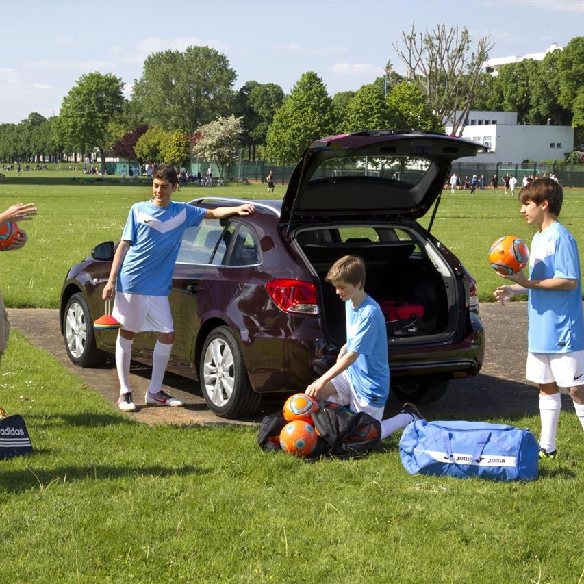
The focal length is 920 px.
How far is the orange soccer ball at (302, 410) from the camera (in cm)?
588.7
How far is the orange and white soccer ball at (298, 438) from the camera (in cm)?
573.4
